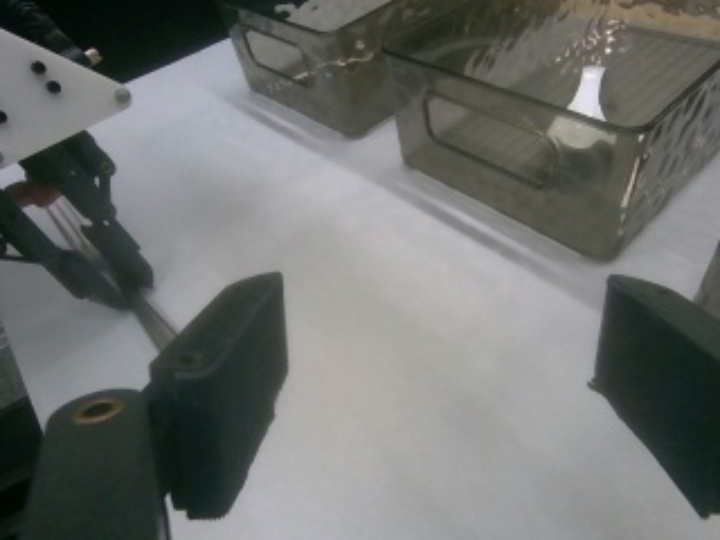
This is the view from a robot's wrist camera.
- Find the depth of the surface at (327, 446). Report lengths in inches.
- 7.9 in
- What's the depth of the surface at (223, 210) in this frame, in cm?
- 32.5 cm
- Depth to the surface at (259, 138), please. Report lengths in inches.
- 14.9 in
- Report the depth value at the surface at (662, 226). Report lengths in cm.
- 24.3 cm
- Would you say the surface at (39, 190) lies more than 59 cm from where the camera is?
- No
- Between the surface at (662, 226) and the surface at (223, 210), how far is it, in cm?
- 25.9 cm
